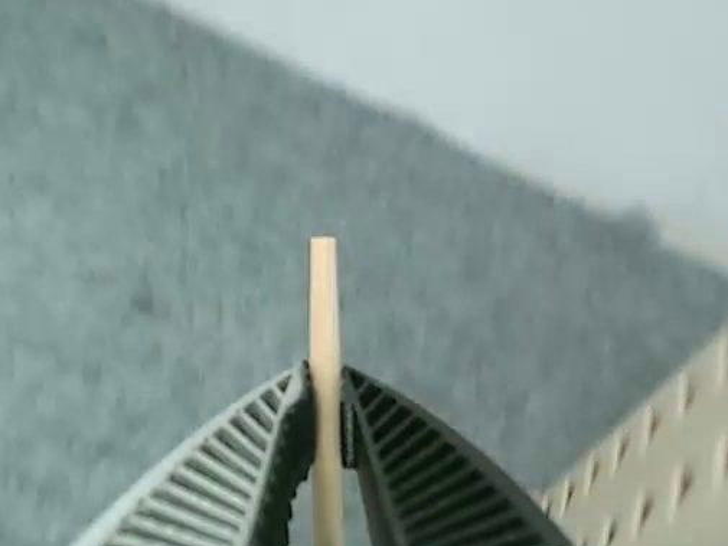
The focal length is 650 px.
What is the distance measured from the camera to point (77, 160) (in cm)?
31.3

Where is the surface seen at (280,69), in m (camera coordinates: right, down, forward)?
(-0.050, -0.121, 0.396)

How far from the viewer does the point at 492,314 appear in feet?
1.010

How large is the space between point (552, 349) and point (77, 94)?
0.887 feet

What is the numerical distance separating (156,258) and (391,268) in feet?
0.349

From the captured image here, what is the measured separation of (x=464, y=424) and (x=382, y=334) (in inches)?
2.07

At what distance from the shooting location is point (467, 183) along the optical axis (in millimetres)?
368

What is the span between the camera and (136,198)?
0.306 meters

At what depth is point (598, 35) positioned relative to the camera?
324 mm

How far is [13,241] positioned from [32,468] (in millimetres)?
102

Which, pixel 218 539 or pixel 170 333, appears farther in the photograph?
pixel 170 333

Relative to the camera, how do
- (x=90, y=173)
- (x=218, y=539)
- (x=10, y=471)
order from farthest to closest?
(x=90, y=173) → (x=10, y=471) → (x=218, y=539)

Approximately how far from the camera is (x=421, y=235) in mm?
332

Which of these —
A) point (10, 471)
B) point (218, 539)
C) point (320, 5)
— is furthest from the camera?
point (320, 5)

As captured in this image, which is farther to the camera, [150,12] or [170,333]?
[150,12]

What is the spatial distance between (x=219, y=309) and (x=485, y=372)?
11.8 cm

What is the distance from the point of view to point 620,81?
334 millimetres

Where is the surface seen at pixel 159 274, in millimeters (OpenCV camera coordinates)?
(-87, 1, 281)

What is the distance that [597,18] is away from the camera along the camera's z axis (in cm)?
31.9

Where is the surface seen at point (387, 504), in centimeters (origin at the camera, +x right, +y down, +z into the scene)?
(0.3, 3.3, 9.1)

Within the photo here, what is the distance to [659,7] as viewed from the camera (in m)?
0.307

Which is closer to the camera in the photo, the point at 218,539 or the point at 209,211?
the point at 218,539

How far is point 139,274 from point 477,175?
0.643 ft
